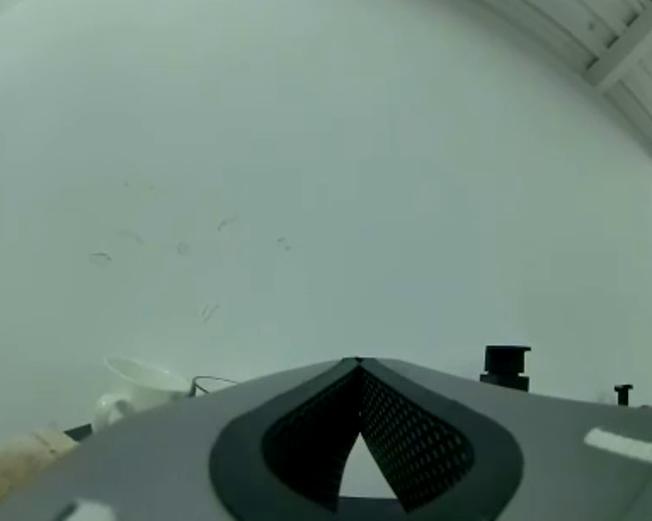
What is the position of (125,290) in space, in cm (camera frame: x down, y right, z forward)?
(3.7, -22.5, 25.6)

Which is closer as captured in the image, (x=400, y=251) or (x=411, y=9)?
(x=400, y=251)

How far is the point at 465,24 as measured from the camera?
67.8 cm

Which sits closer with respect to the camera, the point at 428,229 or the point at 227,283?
the point at 227,283

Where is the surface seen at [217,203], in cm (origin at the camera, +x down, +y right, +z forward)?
(-6.8, -13.4, 30.3)

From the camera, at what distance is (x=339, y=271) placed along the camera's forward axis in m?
0.302

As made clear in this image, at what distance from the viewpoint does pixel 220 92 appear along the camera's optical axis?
1.170ft

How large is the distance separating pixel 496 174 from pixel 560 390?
0.403 m

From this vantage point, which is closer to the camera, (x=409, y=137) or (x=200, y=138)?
(x=200, y=138)

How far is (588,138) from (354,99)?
952mm

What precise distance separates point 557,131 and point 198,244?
3.145 feet

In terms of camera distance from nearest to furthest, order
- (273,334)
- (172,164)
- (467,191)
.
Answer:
(273,334) < (172,164) < (467,191)

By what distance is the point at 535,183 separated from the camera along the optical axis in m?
0.427

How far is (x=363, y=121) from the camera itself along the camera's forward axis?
1.260 ft

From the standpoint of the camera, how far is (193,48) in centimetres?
38.1

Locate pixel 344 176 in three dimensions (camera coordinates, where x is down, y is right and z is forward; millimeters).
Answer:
(-117, 25, 344)

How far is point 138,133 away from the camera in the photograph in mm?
314

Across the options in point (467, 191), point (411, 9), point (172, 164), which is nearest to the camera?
point (172, 164)

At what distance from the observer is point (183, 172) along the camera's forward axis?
0.308 m

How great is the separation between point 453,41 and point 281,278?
2.895 feet

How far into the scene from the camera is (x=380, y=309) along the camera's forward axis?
11.62 inches

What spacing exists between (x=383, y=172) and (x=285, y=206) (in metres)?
0.156

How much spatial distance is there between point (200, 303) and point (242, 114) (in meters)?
0.276
